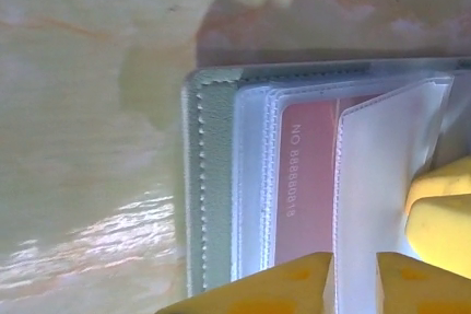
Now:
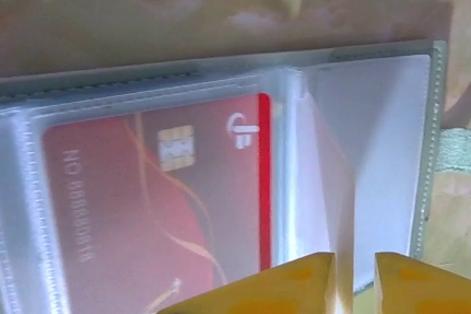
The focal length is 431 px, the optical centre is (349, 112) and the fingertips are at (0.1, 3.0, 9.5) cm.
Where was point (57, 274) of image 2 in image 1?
[272, 224]
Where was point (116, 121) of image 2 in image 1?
[326, 105]
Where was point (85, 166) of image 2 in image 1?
[302, 139]
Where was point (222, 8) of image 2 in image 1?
[387, 15]
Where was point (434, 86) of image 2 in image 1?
out of view
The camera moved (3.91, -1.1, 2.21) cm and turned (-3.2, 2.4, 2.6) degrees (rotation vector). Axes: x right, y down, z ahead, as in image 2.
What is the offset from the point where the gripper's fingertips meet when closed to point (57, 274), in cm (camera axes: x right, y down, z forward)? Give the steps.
In image 1: (272, 224)
Lens distortion: small
Without the rotation = (272, 224) rotated by (3.2, -2.4, -2.6) degrees = (259, 203)
Disparity in x = 259 - 57 = 202 px
Pixels from centre = 259 - 349 = -90 px
Depth = (focal length * move right - pixels from centre * move ahead) / disparity = (431 * 3.91 - (-90) * 2.21) / 202 = (1685.21 - (-198.9)) / 202 = 1884.11 / 202 = 9.3 cm
Right of the camera = (x - centre x) * depth / focal length = (57 - 349) * 9.3 / 431 = -6.3 cm
Down from the camera = (y - centre y) * depth / focal length = (274 - 112) * 9.3 / 431 = 3.5 cm
Offset = (right, down, depth) - fingertips = (-6.3, 3.5, 9.3) - (0.1, 3.0, 9.5) = (-6.4, 0.5, -0.2) cm
Would closing now pinch that exact spot? no
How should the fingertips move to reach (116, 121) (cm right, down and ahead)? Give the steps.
In image 1: (326, 105)
Lens distortion: small
Without the rotation = (326, 105) rotated by (3.2, -2.4, -2.6) degrees = (307, 82)
Disparity in x = 307 - 116 = 191 px
Pixels from centre = 307 - 349 = -42 px
Depth = (focal length * move right - pixels from centre * move ahead) / disparity = (431 * 3.91 - (-42) * 2.21) / 191 = (1685.21 - (-92.82)) / 191 = 1778.03 / 191 = 9.3 cm
Right of the camera = (x - centre x) * depth / focal length = (116 - 349) * 9.3 / 431 = -5.0 cm
Down from the camera = (y - centre y) * depth / focal length = (121 - 112) * 9.3 / 431 = 0.2 cm
Offset = (right, down, depth) - fingertips = (-5.0, 0.2, 9.3) - (0.1, 3.0, 9.5) = (-5.1, -2.8, -0.2) cm
Would closing now pinch that exact spot? no
